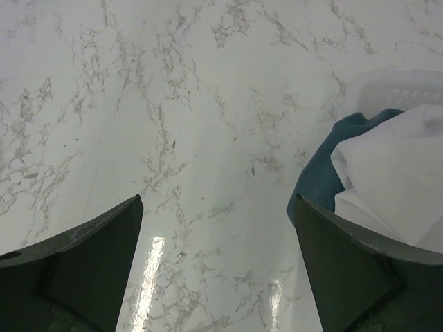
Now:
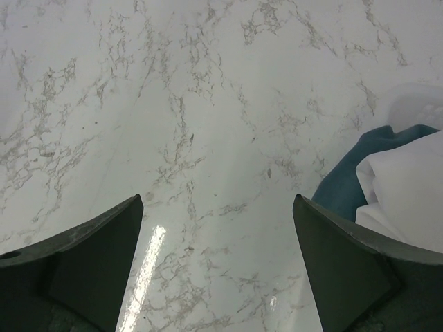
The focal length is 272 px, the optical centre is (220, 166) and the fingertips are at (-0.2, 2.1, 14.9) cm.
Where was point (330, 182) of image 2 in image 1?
[309, 172]
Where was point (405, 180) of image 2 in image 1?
[374, 162]
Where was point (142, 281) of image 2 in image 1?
[138, 293]
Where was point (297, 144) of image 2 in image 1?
[278, 139]
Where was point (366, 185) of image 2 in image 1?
[342, 171]
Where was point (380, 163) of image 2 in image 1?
[349, 149]
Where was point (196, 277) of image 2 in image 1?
[192, 281]
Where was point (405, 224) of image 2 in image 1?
[380, 205]
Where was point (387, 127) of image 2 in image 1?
[358, 114]
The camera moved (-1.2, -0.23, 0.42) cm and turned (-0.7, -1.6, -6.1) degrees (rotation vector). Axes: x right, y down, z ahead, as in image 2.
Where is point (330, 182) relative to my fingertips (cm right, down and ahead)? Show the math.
In image 1: (309, 172)
Lens distortion: small
With the camera's turn undone = (309, 172) rotated by (0.7, 1.6, 6.1) degrees = (316, 179)
Parallax in x = 316 - 330 = -14 px
Pixels from centre = 316 - 220 = 96 px
Depth = (focal length · move right - pixels from centre · move ahead) / parallax = (272 · (-1.2) - 96 · 0.42) / (-14) = (-326.4 - 40.32) / (-14) = -366.72 / (-14) = 26.2 cm
Right of the camera = (x - centre x) · depth / focal length = (330 - 220) · 26.2 / 272 = 10.6 cm
Down from the camera = (y - centre y) · depth / focal length = (182 - 166) · 26.2 / 272 = 1.5 cm
Offset = (right, down, depth) - fingertips = (10.6, 1.5, 26.2) - (-0.2, 2.1, 14.9) = (10.8, -0.6, 11.3) cm
Between the fingers? no
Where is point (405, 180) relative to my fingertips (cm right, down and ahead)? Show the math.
In image 1: (374, 162)
Lens distortion: small
With the camera's turn undone = (374, 162) rotated by (0.7, 1.6, 6.1) degrees = (384, 176)
Parallax in x = 384 - 405 = -21 px
Pixels from centre = 384 - 220 = 164 px
Depth = (focal length · move right - pixels from centre · move ahead) / parallax = (272 · (-1.2) - 164 · 0.42) / (-21) = (-326.4 - 68.88) / (-21) = -395.28 / (-21) = 18.8 cm
Right of the camera ≈ 13.0 cm
Down from the camera ≈ 1.0 cm
Offset = (right, down, depth) - fingertips = (13.0, 1.0, 18.8) - (-0.2, 2.1, 14.9) = (13.2, -1.1, 3.9) cm
Between the fingers? no
